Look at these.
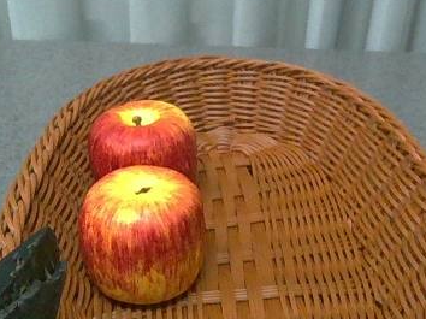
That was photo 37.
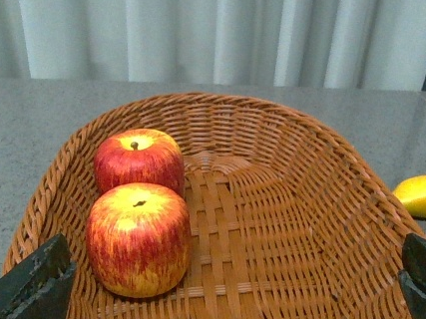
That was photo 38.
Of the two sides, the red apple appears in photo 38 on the left.
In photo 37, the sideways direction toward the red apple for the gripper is left.
